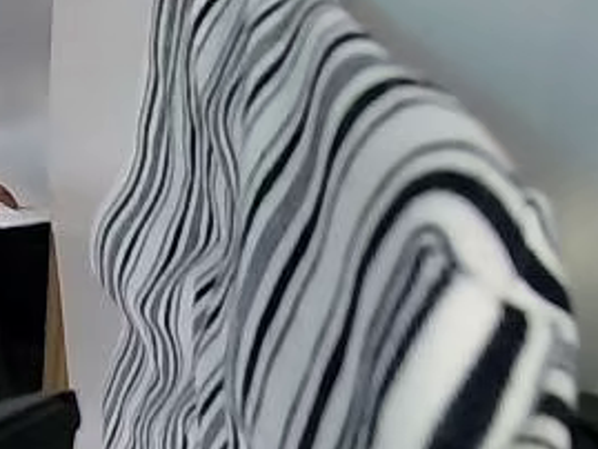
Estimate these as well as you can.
In camera coordinates, point (x=347, y=283) has a depth of 0.086 meters.
Measured from the camera, the farther of point (x=410, y=298) and point (x=554, y=116) is point (x=554, y=116).
The estimated depth of point (x=292, y=18) from the camera is 0.133 meters.
Looking through the camera, point (x=307, y=365) is about 0.090 meters away.
Point (x=307, y=365) and point (x=347, y=72) are 0.043 meters apart.
For point (x=347, y=72) versus point (x=472, y=174), the deeper object is point (x=347, y=72).
The 3D distance between point (x=410, y=298) and point (x=292, y=18) comes to 0.070 meters.
